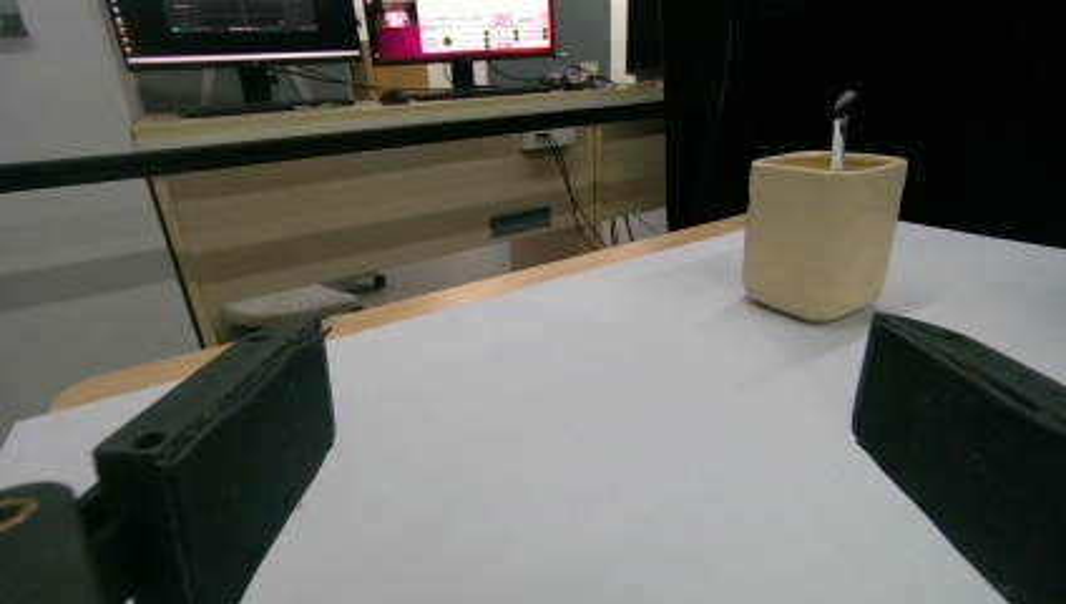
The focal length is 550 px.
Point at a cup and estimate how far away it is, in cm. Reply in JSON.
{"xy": [820, 232], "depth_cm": 36.2}
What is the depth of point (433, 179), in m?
1.499
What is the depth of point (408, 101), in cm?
149.9
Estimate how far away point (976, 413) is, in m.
0.067
